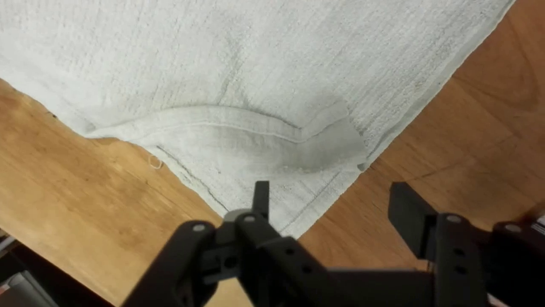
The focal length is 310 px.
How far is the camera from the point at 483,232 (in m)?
0.123

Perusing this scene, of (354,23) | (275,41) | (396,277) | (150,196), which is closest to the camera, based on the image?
(396,277)

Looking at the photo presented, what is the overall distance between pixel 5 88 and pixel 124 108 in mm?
116

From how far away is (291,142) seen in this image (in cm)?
24.7

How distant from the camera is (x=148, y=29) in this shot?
0.238 m

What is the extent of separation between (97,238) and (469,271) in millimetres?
326

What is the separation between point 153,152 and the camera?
10.37 inches

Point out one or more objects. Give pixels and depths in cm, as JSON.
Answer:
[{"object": "towel", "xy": [264, 56], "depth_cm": 23.5}]

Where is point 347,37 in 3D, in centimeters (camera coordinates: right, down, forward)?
(5.1, -8.2, 21.7)

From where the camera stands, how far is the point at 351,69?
0.222 metres

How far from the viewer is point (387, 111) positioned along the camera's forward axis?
0.766 ft

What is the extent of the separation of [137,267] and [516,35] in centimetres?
37.7

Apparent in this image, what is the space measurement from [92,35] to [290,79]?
0.519 ft

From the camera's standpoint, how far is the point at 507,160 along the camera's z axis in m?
0.242

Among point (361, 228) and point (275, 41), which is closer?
point (275, 41)

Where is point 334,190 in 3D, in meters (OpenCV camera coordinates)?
(0.051, 0.029, 0.260)

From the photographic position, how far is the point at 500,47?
0.219 meters

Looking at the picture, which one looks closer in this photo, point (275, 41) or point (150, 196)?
point (275, 41)
